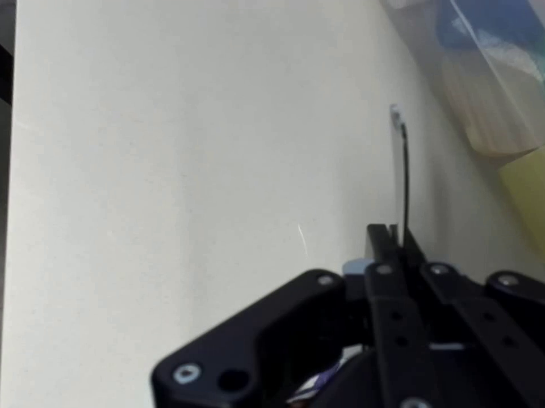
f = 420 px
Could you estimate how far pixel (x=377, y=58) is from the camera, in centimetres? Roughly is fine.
around 25 centimetres
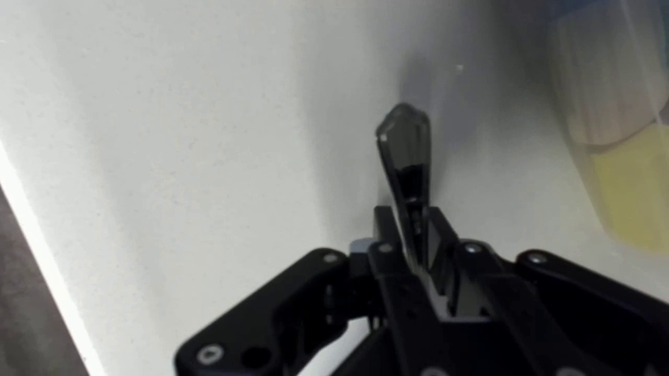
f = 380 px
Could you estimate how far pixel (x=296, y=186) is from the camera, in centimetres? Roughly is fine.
around 17 centimetres
